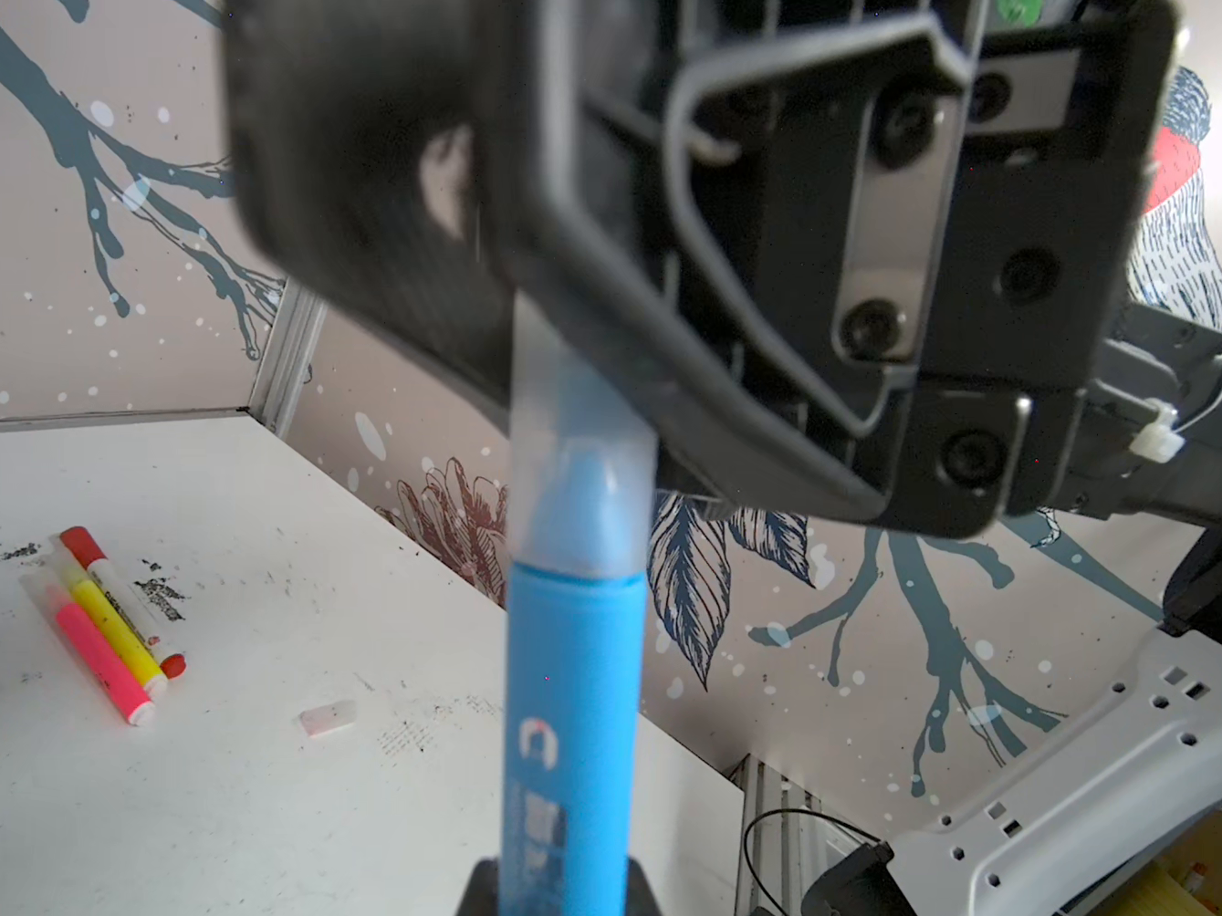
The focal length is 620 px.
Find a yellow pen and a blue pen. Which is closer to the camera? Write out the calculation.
Yellow pen: pixel (73, 575), depth ≈ 42.8 cm
Blue pen: pixel (571, 871), depth ≈ 6.4 cm
Comparison: 6.4 < 42.8
Closer to the camera: blue pen
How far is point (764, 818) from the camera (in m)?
0.612
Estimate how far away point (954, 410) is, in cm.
8.4
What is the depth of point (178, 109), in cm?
55.2
